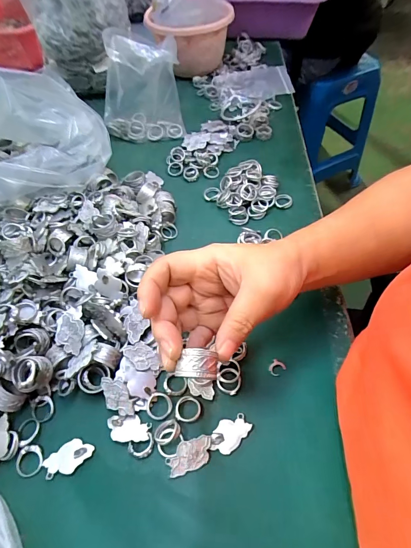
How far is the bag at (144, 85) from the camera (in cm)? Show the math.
Opposite edges: (136, 34), (136, 142)
Real size ≈ 15.2 cm
Size in the image = 142 − 34 = 108 px
Focal length ≈ 340 px
Distance from the camera = focal length × real size / size in the image = 340 × 15.2 / 108 = 47.9 cm
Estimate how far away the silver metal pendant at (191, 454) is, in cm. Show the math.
Opposite edges: (165, 463), (208, 451)
Real size ≈ 3.5 cm
Size in the image = √((208 − 165)² + (463 − 451)²) = 45 px
Distance from the camera = focal length × real size / size in the image = 340 × 3.5 / 45 = 26.4 cm
